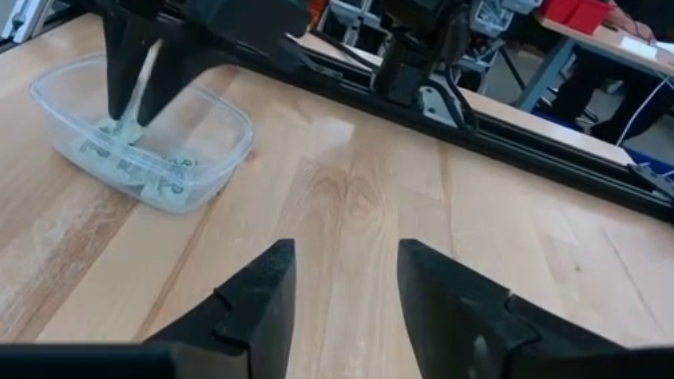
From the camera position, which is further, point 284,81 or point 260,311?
point 284,81

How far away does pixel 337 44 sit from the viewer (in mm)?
599

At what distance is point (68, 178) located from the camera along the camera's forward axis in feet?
0.90

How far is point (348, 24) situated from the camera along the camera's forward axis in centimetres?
205.8

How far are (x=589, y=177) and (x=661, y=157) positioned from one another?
316.2 centimetres

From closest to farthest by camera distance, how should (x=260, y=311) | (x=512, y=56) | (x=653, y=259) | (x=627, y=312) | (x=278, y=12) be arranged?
(x=260, y=311) < (x=278, y=12) < (x=627, y=312) < (x=653, y=259) < (x=512, y=56)

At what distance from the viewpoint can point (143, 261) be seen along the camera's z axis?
248 millimetres

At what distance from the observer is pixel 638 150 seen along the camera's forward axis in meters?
3.03

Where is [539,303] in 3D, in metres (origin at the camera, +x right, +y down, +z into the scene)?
(0.155, 0.087, 0.346)

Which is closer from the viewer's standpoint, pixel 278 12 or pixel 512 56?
pixel 278 12

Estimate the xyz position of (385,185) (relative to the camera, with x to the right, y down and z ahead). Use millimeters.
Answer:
(43, -4, 397)

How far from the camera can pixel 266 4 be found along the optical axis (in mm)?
207

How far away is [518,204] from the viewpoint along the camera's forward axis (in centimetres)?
45.2

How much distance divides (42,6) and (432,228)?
417mm

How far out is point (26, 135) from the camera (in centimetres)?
28.8

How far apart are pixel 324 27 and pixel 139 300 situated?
2.06m

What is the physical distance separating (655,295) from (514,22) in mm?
1799

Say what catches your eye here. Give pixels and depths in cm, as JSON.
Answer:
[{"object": "pale sachet", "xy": [129, 123], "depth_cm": 28.5}, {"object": "table", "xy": [340, 288], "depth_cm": 28.8}]
